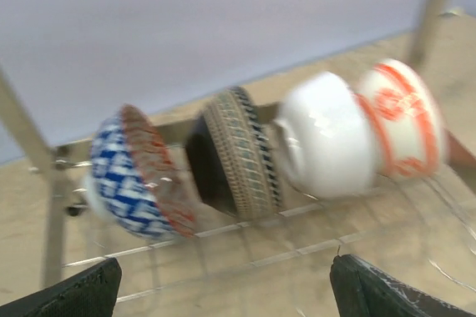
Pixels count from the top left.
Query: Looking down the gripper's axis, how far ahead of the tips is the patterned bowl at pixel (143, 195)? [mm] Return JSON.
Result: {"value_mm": 85}
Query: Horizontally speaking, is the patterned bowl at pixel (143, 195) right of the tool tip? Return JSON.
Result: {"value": false}
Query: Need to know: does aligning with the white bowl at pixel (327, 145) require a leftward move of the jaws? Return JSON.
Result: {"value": false}
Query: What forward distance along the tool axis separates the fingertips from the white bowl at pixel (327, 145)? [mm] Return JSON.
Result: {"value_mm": 130}
